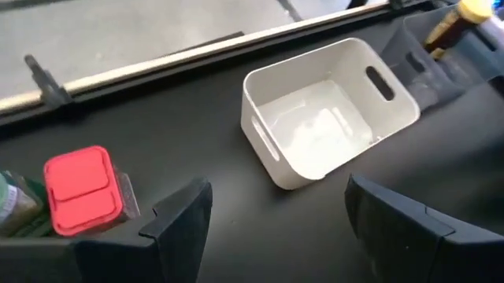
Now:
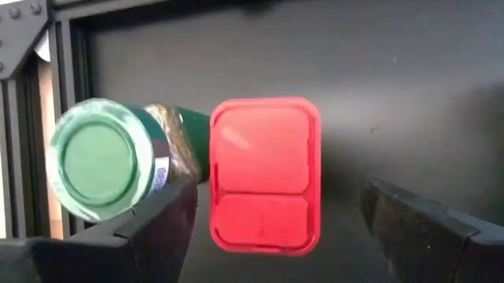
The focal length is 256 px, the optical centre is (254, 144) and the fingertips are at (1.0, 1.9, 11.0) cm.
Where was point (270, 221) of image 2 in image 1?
[89, 206]
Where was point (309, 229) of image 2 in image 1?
[114, 202]
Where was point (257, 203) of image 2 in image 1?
[80, 201]
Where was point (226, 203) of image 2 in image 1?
[61, 208]
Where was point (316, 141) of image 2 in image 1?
[105, 162]
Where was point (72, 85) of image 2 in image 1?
out of view
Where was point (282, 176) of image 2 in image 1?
[92, 182]
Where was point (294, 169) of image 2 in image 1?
[98, 176]
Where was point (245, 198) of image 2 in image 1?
[72, 201]
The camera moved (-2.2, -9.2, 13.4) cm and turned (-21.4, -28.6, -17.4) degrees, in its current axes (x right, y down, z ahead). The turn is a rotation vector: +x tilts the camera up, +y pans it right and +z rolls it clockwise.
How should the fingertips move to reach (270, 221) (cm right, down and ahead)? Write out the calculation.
Same point in image 1: (89, 206)
Lens distortion: small
Without the rotation = (89, 206) rotated by (21.4, 28.6, 17.4) degrees = (239, 80)
Disparity in y = 80 - 221 = -141 px
Pixels from centre = 80 - 144 = -64 px
Depth = (focal length × move down - pixels from centre × move ahead) / disparity = (256 × (-9.2) - (-64) × 13.4) / (-141) = (-2355.2 - (-857.6)) / (-141) = -1497.6 / (-141) = 10.6 cm
Right of the camera = (x - centre x) × depth / focal length = (270 - 254) × 10.6 / 256 = 0.7 cm
Down from the camera = (y - centre y) × depth / focal length = (221 - 144) × 10.6 / 256 = 3.2 cm
From the fingertips = (right, down, depth) - fingertips = (0.7, 3.2, 10.6) - (1.0, 1.9, 11.0) = (-0.3, 1.3, -0.4) cm
If I closed now, would that point be between the fingertips? maybe
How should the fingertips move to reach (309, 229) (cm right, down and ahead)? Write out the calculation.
Same point in image 1: (114, 202)
Lens distortion: small
Without the rotation = (114, 202) rotated by (21.4, 28.6, 17.4) degrees = (257, 82)
Disparity in y = 82 - 229 = -147 px
Pixels from centre = 82 - 144 = -62 px
Depth = (focal length × move down - pixels from centre × move ahead) / disparity = (256 × (-9.2) - (-62) × 13.4) / (-147) = (-2355.2 - (-830.8)) / (-147) = -1524.4 / (-147) = 10.4 cm
Right of the camera = (x - centre x) × depth / focal length = (309 - 254) × 10.4 / 256 = 2.2 cm
Down from the camera = (y - centre y) × depth / focal length = (229 - 144) × 10.4 / 256 = 3.5 cm
From the fingertips = (right, down, depth) - fingertips = (2.2, 3.5, 10.4) - (1.0, 1.9, 11.0) = (1.2, 1.6, -0.6) cm
If I closed now, would that point be between the fingertips? maybe
